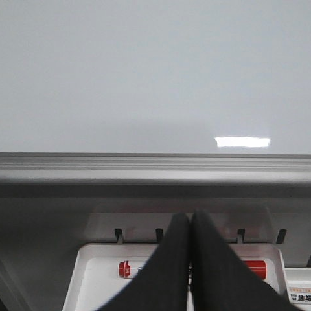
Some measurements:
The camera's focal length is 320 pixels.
[request] Please state the horizontal and vertical adjustment that aligns the gripper's axis with the white tray @ x=86, y=265.
[reply] Left 10.4 centimeters; down 15.1 centimeters.
[request] fingertips to the white tray @ x=86, y=265, forward component along the gripper's pointing direction only?
[reply] Around 16.1 centimeters.
